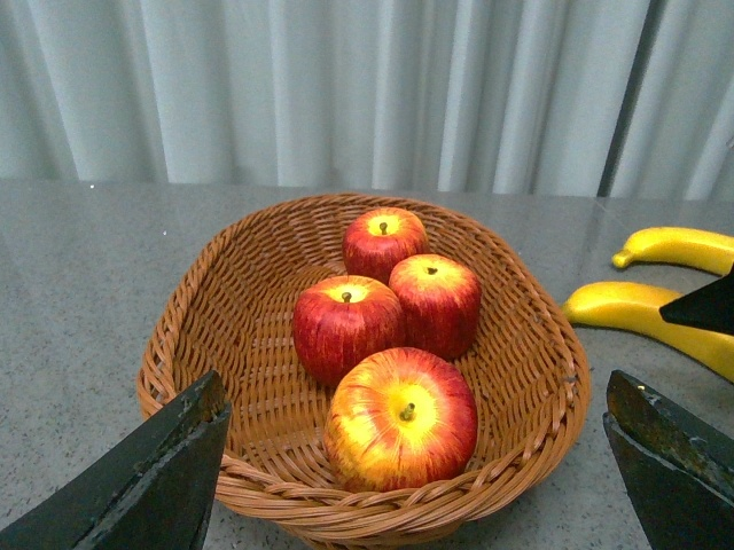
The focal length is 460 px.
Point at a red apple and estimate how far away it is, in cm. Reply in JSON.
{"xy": [385, 235], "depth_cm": 35.3}
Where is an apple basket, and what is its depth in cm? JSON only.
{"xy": [225, 320], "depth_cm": 32.4}
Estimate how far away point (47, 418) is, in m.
0.28
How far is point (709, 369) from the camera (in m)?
0.34
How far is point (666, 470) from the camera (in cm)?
8.1
